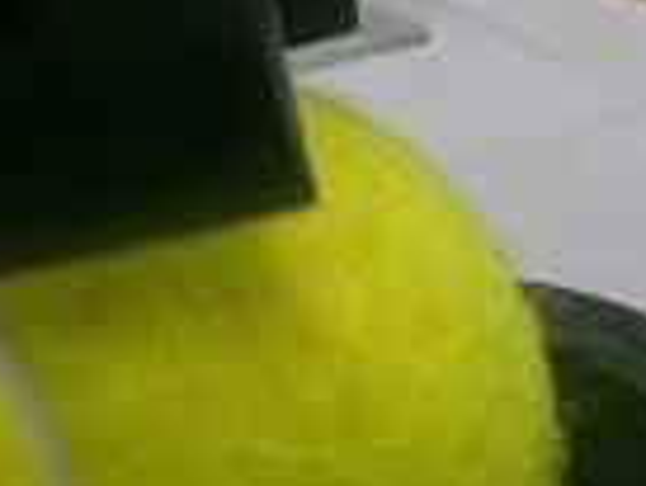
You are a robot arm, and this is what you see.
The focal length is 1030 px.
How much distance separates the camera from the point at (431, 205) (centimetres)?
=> Looks like 6.6 centimetres.
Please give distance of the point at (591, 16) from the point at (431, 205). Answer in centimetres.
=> About 41.7 centimetres apart.
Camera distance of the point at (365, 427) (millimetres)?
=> Estimated at 56 millimetres.
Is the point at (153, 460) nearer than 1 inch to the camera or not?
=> No.
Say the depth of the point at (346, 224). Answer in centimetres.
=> About 6.1 centimetres.
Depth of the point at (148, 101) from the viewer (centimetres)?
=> Depth: 4.4 centimetres.
